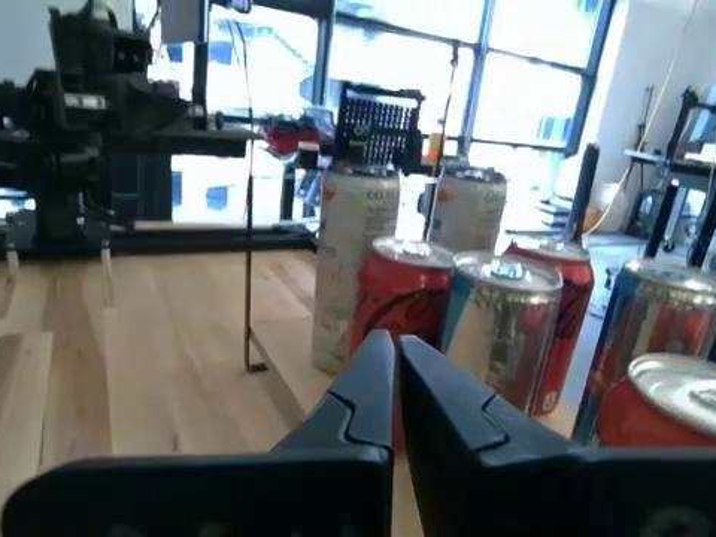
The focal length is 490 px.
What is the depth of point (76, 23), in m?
0.511
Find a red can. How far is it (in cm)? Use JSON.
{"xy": [561, 254], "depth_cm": 31.7}
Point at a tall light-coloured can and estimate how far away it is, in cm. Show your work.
Position in the image: (504, 288)
Opposite edges: (446, 319), (551, 340)
Size in the image = sqrt((551 - 446)**2 + (340 - 319)**2) = 107 px
Physical size ~ 4.9 cm
Depth = focal length * physical size / size in the image = 490 * 4.9 / 107 = 22.4 cm
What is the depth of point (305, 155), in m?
2.562
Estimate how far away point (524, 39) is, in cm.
449.6
